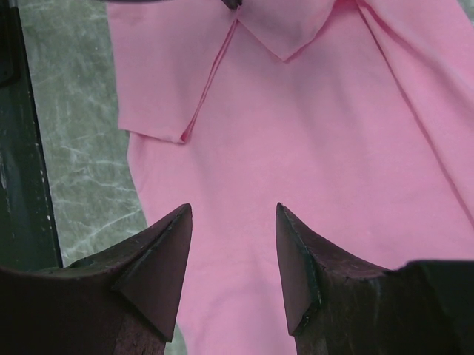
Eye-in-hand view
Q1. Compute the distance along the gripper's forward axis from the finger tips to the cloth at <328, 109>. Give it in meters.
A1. 0.156 meters

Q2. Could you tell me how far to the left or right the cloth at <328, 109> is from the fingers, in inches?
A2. right 3.5 inches

